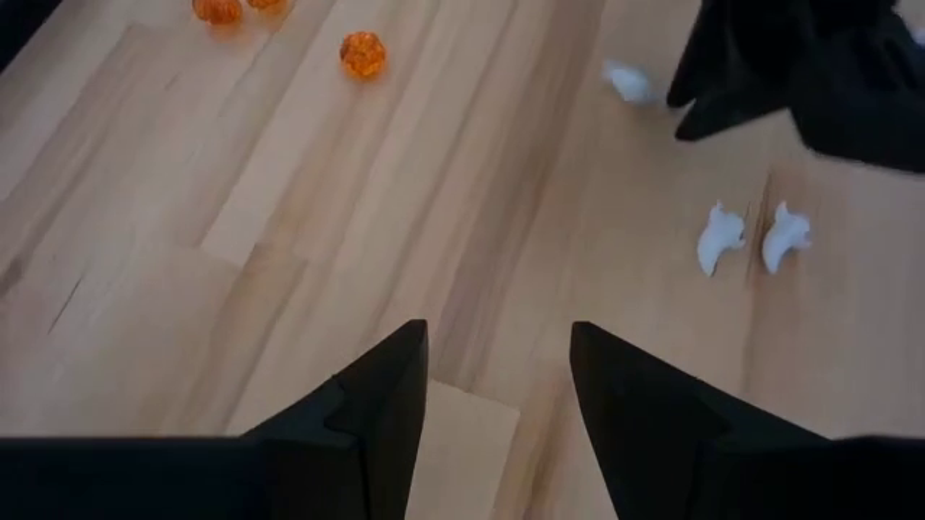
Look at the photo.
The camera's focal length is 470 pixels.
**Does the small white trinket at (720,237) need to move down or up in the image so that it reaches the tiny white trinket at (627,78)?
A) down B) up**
B

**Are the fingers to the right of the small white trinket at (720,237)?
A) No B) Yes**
A

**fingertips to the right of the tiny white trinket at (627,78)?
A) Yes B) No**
B

